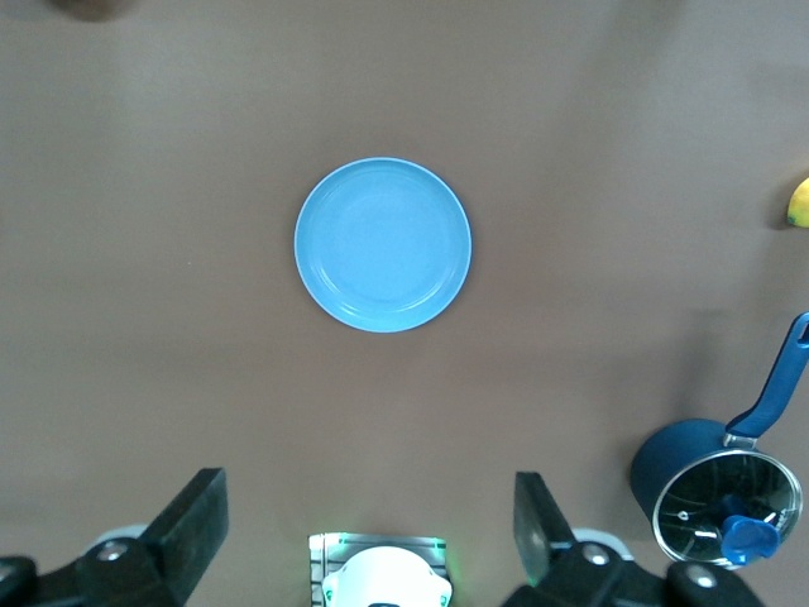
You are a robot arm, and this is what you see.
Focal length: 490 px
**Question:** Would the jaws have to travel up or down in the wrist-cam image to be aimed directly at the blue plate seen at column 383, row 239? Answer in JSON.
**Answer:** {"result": "up"}

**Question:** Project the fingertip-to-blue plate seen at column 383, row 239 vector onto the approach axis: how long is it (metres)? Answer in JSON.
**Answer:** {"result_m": 0.416}

